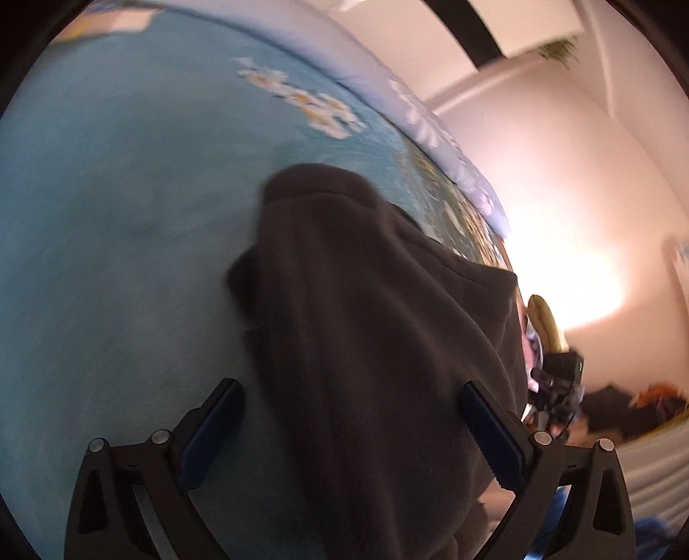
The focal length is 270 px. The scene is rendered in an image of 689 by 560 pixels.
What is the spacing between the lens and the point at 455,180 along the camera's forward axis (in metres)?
0.701

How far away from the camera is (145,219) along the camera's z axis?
0.315 ft

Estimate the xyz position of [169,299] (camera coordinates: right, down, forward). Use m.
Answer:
(-0.078, -0.001, 0.097)

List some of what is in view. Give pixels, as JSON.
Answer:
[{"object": "teal floral blanket", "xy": [107, 216]}, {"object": "dark grey fleece garment", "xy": [365, 327]}]

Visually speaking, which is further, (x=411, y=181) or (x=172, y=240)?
(x=411, y=181)

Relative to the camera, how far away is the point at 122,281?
82mm

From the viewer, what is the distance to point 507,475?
59mm

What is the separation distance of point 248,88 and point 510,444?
0.332 metres

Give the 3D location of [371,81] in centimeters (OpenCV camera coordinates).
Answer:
(4.8, -44.4, 39.4)

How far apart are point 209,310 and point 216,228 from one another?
0.153 feet

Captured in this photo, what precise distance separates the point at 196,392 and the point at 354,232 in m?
0.107

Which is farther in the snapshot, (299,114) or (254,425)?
(299,114)

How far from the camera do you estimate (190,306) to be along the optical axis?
104 millimetres

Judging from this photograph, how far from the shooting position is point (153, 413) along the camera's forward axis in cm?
7.6

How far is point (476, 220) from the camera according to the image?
749mm

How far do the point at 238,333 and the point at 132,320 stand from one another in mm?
52

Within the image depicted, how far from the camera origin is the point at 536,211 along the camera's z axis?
1.811m

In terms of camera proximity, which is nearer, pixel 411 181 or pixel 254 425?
pixel 254 425
